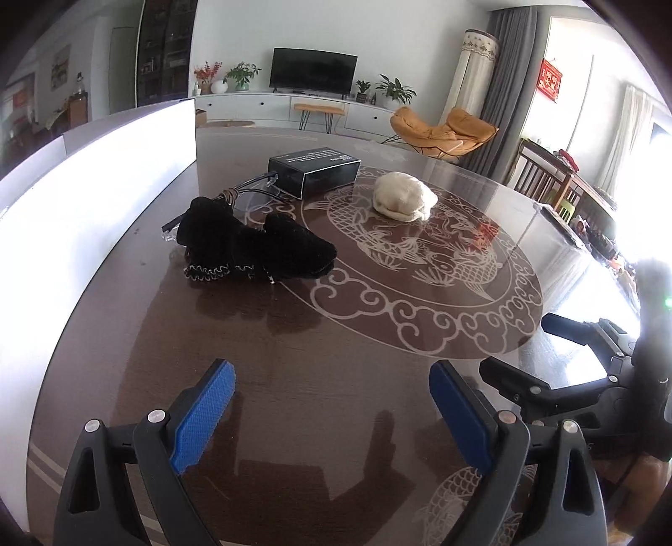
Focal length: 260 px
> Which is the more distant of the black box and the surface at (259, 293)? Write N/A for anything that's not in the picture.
the black box
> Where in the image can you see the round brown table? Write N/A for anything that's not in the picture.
(378, 378)
